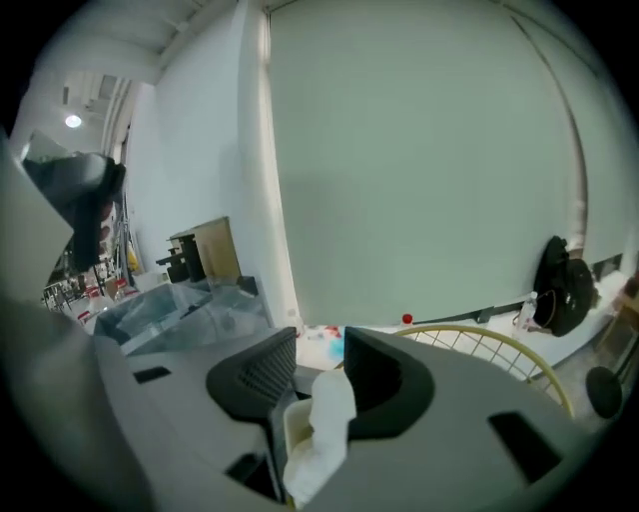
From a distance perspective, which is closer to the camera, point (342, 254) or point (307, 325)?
point (342, 254)

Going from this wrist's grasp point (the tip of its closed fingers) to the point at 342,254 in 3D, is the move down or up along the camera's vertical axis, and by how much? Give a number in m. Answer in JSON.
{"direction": "up", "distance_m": 0.051}

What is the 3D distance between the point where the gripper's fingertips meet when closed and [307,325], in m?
0.610

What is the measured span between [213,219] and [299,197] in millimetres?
345

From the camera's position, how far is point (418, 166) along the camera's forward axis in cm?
42.2

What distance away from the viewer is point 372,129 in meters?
0.426

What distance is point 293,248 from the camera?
1.936 ft

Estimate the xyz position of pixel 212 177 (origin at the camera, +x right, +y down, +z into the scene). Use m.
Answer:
(-0.404, -0.290, 0.466)

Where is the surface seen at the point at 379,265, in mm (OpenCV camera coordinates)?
(226, 43, 531)

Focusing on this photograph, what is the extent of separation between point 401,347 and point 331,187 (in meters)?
0.525

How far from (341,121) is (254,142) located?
32.4cm

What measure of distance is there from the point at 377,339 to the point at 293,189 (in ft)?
1.831

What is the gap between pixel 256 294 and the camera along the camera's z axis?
442 mm

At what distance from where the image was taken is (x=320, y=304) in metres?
0.615

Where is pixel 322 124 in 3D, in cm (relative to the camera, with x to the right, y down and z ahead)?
(1.7, -47.8, 45.7)

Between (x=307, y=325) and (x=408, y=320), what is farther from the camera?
(x=307, y=325)

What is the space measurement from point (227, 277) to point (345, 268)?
0.433 meters

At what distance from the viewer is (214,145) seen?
0.432 metres

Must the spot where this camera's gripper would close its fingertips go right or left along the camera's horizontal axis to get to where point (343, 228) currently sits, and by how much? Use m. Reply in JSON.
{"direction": "right", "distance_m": 0.098}

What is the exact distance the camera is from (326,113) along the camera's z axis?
0.443 metres

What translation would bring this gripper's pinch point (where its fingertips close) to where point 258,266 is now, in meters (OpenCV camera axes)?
(-0.187, -0.012, 0.356)

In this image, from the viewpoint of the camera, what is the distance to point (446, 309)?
19.77 inches

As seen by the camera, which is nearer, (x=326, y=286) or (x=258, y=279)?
(x=258, y=279)

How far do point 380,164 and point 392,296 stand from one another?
48.9cm

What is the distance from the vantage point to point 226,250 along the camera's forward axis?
47.7 cm
